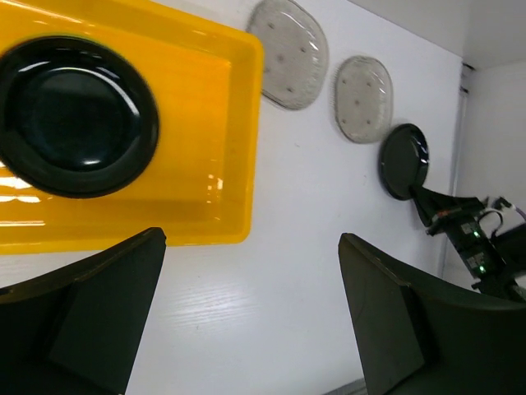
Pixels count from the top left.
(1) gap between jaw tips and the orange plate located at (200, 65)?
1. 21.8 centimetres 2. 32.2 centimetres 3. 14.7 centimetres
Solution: 2.
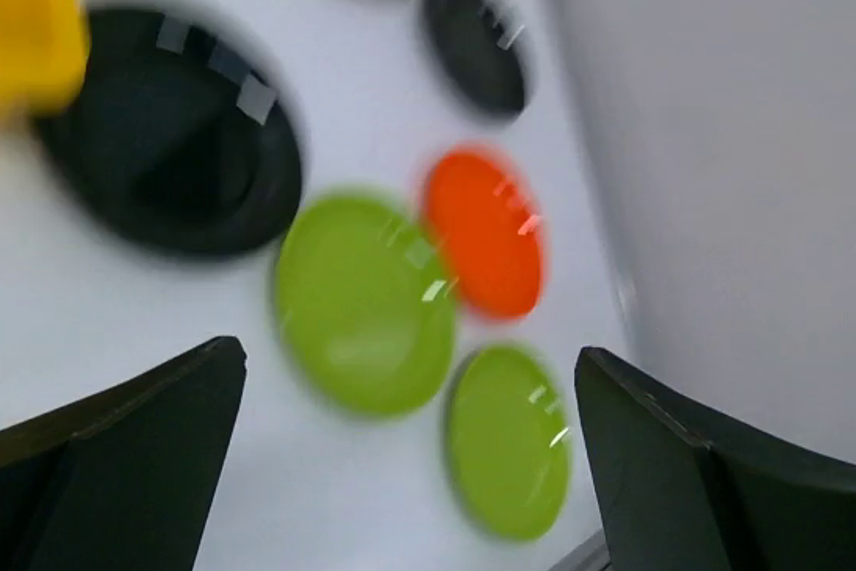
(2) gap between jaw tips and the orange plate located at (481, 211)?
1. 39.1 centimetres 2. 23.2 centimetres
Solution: 1.
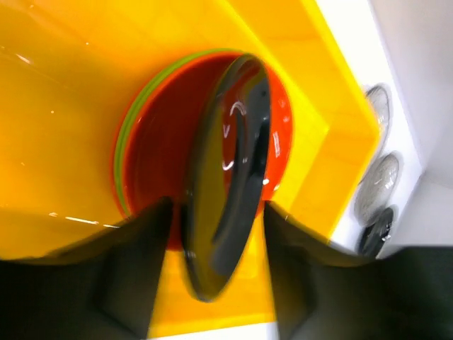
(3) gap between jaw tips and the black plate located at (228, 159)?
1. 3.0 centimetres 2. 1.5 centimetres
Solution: 1.
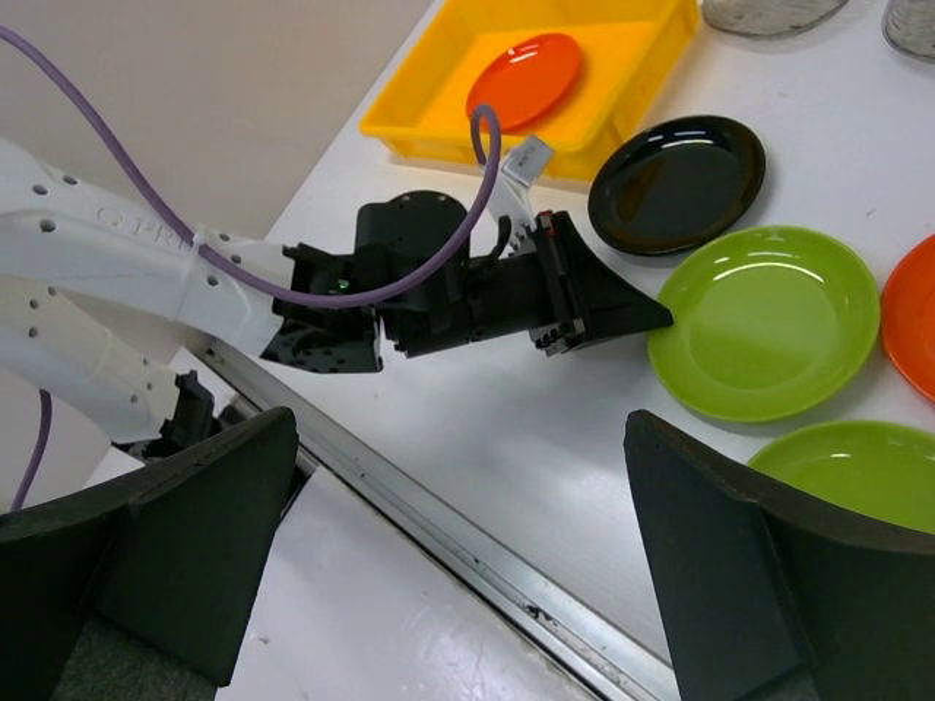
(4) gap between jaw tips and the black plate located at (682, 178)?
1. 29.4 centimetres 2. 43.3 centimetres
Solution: 2.
